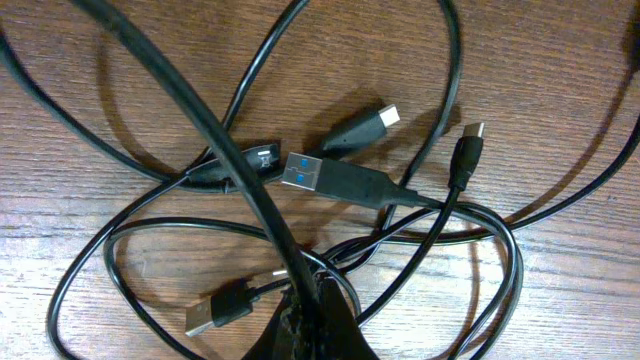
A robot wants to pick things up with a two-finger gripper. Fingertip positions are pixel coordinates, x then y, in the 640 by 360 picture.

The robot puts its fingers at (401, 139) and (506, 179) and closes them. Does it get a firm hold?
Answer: Yes

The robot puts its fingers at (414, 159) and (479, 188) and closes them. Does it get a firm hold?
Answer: Yes

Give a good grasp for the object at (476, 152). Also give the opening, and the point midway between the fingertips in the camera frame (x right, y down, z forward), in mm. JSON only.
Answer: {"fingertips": [[426, 143], [487, 169]], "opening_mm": 31, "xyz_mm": [57, -10, 136]}

